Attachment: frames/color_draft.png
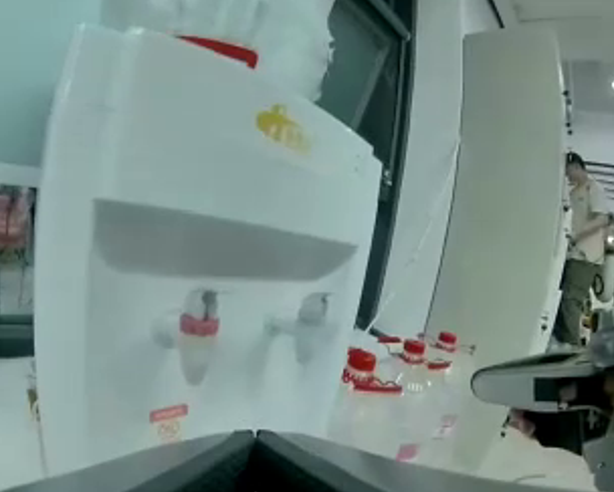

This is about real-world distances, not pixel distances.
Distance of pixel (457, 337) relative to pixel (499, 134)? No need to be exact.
~84 cm.

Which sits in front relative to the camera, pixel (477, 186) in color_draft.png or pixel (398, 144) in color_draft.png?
Pixel (477, 186) in color_draft.png.

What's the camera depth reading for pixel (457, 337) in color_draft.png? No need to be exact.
~120 cm.

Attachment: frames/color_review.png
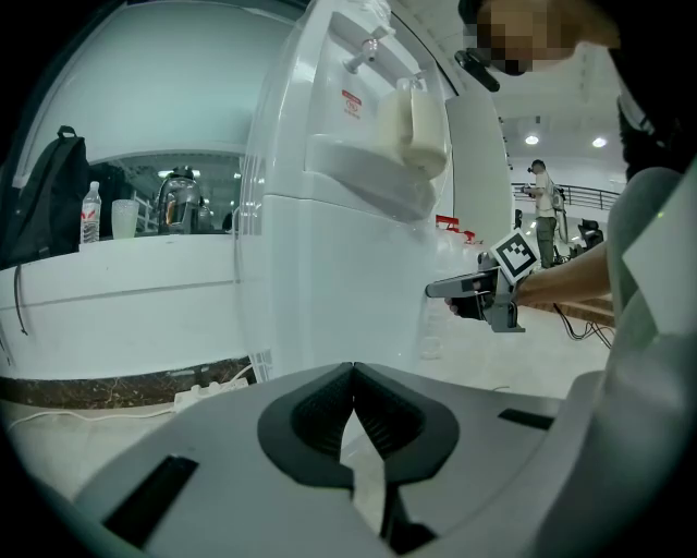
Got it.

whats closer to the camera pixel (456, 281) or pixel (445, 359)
Pixel (456, 281).

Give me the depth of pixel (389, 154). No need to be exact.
~13 cm.

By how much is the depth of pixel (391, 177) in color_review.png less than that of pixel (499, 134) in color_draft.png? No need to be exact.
102 cm.

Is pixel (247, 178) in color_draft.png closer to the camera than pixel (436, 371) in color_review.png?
Yep.

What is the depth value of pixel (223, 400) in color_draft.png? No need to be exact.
~25 cm.

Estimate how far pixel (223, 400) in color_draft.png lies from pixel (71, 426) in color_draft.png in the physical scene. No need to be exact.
~14 cm.

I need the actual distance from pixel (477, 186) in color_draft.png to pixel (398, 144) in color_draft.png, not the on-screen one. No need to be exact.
~42 cm.

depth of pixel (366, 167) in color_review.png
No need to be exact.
~14 cm.

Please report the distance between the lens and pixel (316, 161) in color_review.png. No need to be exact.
~12 cm.

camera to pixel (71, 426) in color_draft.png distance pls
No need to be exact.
~13 cm.

